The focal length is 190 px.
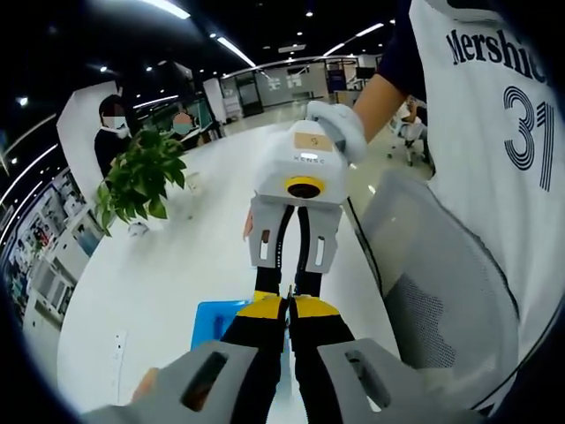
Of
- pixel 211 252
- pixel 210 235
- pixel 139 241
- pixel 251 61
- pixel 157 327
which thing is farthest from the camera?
pixel 251 61

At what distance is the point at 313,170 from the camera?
0.110 meters

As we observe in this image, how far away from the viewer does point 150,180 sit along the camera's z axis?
43.5 centimetres

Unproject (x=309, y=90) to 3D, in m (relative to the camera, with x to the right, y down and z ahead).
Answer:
(0.741, -3.829, 4.872)

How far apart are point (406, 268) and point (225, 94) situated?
635.3 cm

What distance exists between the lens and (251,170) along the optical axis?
0.781 m

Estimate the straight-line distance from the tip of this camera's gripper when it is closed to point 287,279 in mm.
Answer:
237

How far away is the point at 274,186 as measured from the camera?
128 mm

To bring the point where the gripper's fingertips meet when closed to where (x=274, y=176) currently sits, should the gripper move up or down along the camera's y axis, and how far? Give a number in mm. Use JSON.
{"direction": "up", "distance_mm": 82}

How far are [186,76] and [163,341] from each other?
190.5 cm

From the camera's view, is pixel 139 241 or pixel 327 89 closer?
pixel 139 241

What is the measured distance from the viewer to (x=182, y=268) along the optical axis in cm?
40.9

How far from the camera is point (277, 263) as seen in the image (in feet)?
0.525

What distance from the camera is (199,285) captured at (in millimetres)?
362

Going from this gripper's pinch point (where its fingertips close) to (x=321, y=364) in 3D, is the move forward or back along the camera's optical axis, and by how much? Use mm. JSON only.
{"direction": "back", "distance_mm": 71}

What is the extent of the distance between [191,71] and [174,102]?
4.506 meters

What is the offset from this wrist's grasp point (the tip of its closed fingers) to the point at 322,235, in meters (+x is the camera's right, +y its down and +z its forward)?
(0.030, -0.039, 0.049)

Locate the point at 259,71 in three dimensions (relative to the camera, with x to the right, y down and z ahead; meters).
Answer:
(-0.823, -4.406, 4.501)

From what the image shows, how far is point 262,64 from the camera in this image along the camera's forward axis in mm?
4391

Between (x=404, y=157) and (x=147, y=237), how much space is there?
9.034 feet

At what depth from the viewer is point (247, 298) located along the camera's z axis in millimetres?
324

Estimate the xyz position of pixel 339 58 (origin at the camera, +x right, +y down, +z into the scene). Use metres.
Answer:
(1.686, -4.849, 4.160)

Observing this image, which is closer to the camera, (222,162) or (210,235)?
(210,235)

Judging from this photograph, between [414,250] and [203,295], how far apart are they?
1.386ft

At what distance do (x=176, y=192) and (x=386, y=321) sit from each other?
3.105ft

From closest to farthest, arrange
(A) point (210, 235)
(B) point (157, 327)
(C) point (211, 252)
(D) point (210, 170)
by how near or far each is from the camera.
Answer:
1. (B) point (157, 327)
2. (C) point (211, 252)
3. (A) point (210, 235)
4. (D) point (210, 170)

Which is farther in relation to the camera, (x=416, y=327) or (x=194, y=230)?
(x=194, y=230)
